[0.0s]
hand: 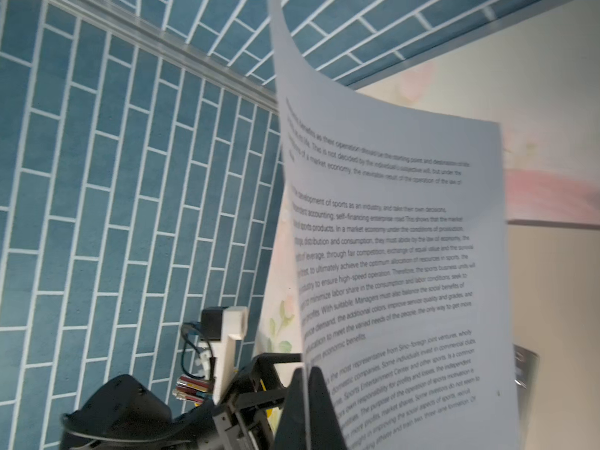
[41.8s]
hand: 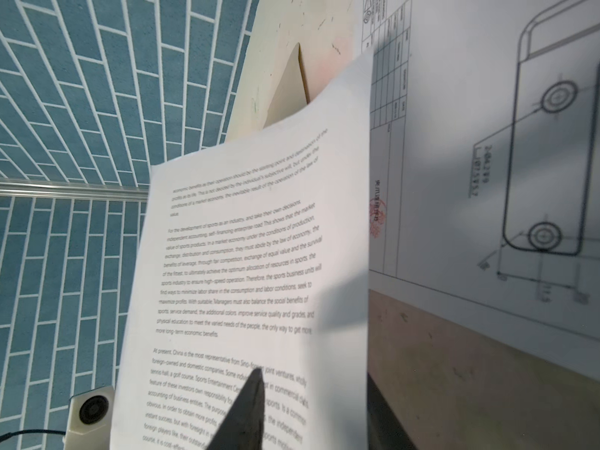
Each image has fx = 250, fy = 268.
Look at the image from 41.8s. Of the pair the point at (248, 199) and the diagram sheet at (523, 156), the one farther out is the point at (248, 199).
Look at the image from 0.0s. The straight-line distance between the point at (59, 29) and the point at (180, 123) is 21 cm.
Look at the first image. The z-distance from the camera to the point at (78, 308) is 48 cm.
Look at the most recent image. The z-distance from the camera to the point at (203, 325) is 16 cm.
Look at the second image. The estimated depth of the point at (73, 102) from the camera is 50 cm.
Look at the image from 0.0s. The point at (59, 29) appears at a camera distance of 43 cm.
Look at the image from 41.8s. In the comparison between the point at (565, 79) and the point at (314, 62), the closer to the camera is the point at (565, 79).
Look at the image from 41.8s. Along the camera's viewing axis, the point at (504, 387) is 9 cm out.
